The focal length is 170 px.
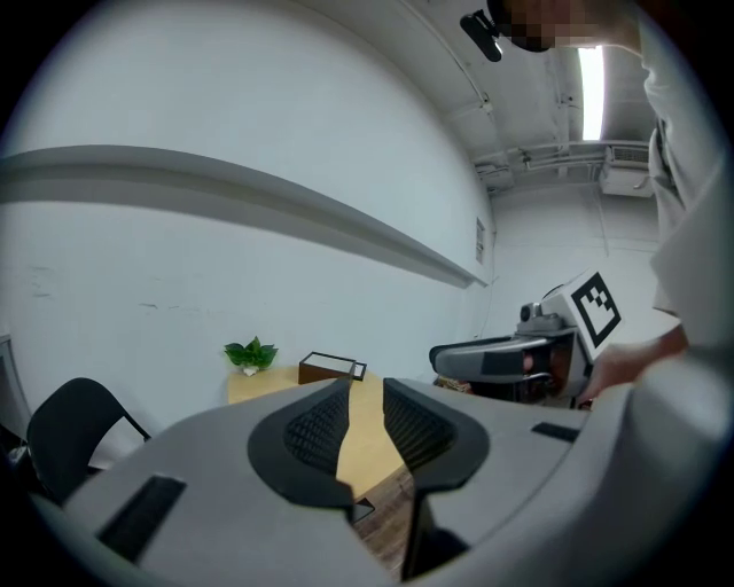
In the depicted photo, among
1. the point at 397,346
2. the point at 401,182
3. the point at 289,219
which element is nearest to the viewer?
the point at 289,219

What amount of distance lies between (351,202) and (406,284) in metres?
0.74

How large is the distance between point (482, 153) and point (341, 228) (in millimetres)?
2350

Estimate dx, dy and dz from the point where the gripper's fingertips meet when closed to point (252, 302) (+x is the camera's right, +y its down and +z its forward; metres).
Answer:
(-0.478, -0.019, 0.522)

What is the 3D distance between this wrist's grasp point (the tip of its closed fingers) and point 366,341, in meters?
0.97

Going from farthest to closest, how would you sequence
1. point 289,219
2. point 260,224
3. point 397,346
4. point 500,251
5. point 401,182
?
point 500,251 → point 397,346 → point 401,182 → point 289,219 → point 260,224

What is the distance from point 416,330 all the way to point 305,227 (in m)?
1.14

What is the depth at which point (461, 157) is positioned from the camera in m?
1.60

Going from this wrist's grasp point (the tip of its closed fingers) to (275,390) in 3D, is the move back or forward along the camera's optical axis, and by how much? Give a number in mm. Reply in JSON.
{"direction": "forward", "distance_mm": 435}

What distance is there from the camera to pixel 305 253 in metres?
0.76

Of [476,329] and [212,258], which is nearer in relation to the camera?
[212,258]

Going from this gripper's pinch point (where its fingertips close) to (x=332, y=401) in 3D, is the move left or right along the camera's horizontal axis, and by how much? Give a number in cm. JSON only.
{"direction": "left", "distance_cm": 2.9}

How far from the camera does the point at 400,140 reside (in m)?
0.91

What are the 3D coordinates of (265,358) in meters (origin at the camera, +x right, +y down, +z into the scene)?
(-0.432, 0.273, 0.645)

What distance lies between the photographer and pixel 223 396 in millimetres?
546

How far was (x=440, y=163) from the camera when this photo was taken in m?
1.26

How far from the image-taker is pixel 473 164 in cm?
188.1

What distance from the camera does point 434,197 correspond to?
1180 millimetres

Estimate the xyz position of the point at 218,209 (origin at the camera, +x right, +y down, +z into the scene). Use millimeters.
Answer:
(-573, -326, 503)

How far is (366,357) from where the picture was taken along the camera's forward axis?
41.79 inches

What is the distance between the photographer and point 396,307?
1.21 m

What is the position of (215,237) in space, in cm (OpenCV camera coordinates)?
(-57.8, -21.2, 51.3)

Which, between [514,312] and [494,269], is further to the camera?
[494,269]

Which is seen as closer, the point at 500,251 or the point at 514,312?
the point at 514,312

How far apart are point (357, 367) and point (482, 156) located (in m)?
2.84

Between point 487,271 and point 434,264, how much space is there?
142.6cm

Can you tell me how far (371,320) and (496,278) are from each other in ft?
7.87
